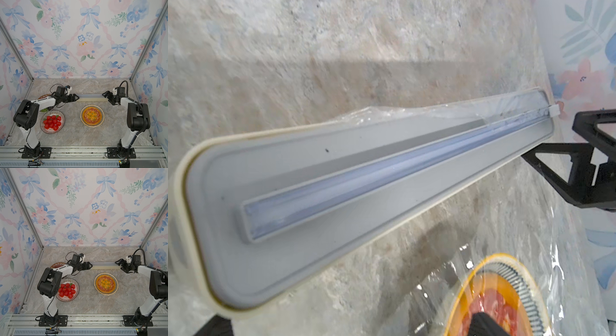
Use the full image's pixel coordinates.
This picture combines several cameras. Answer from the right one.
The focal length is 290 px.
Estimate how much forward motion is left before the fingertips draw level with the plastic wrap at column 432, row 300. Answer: 97 millimetres
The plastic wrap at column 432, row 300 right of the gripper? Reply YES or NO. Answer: YES
